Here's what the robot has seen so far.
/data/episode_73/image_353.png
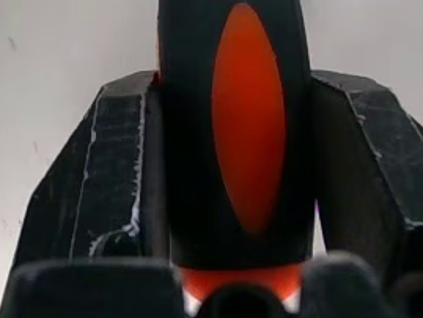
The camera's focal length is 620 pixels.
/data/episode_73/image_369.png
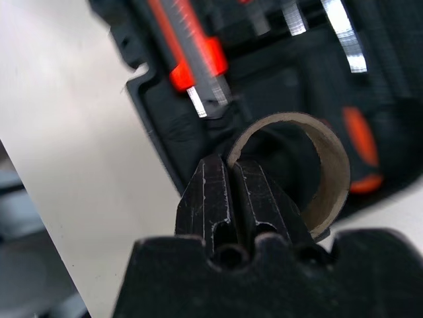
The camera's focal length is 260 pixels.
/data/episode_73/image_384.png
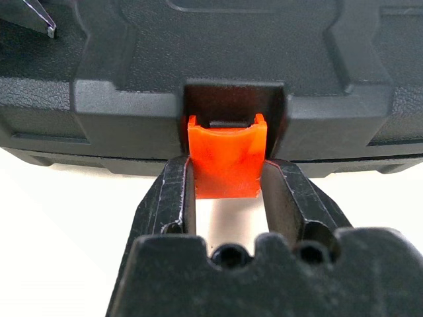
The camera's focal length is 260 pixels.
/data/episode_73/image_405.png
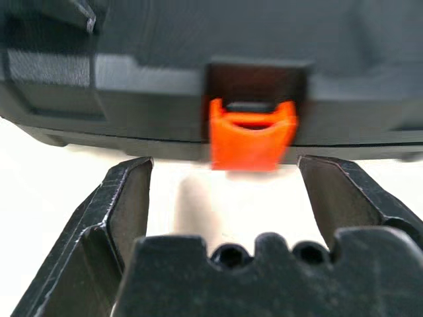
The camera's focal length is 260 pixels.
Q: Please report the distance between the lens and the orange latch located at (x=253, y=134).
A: 9.1 centimetres
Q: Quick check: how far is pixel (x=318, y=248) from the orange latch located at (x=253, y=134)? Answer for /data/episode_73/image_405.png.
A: 4.7 centimetres
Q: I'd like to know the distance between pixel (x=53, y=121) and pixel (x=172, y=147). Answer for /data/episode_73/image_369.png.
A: 7.8 centimetres
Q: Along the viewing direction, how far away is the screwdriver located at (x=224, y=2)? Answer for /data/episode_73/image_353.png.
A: 9.4 centimetres
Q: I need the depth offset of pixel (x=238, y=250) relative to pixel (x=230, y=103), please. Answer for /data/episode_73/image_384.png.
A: -3.4 centimetres
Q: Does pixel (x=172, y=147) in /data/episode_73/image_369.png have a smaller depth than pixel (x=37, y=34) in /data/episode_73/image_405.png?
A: no
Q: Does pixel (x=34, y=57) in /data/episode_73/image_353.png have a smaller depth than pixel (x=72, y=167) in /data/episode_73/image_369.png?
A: yes
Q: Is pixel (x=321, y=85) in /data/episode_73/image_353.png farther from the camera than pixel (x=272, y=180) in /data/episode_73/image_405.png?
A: no
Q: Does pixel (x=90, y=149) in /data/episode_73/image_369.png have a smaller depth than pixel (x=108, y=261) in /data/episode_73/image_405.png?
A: no
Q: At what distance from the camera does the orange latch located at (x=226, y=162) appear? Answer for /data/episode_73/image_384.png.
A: 10.2 centimetres
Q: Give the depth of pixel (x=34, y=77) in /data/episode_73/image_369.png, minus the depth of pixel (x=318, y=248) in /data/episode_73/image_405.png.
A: 10.2 centimetres
